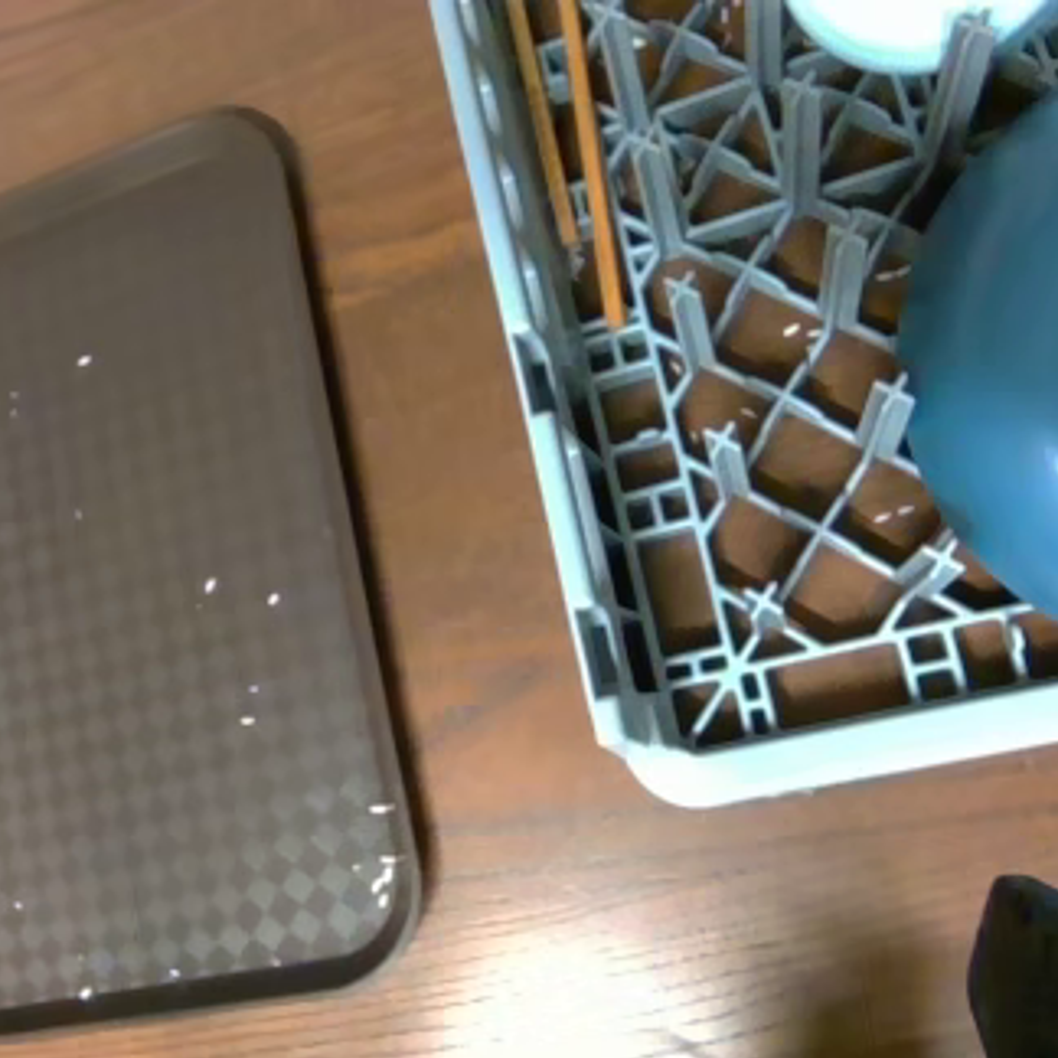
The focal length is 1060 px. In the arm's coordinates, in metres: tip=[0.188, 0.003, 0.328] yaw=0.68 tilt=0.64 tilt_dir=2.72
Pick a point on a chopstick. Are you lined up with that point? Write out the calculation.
Chopstick: at (592, 145)
Going straight down, the gripper lands at: (705, 787)
Gap right in the image ≈ -0.038 m
Gap up in the image ≈ 0.254 m
Image right, in the arm's axes = (cos(yaw), sin(yaw)) = (cos(0.68), sin(0.68)) = (0.778, 0.629)
Image up, in the arm's axes = (-sin(yaw), cos(yaw)) = (-0.629, 0.778)
Move = gap right * image right + gap up * image up = -0.038 * (0.778, 0.629) + 0.254 * (-0.629, 0.778) = (-0.189, 0.174) m
Goal = tip + move = (0.188, 0.003) + (-0.189, 0.174) = (-0.001, 0.177) m
Length of the move = sqrt((-0.189)^2 + 0.174^2) = 0.257 m
Lined up (within 0.02 m)? 0.257 >= 0.02, so no
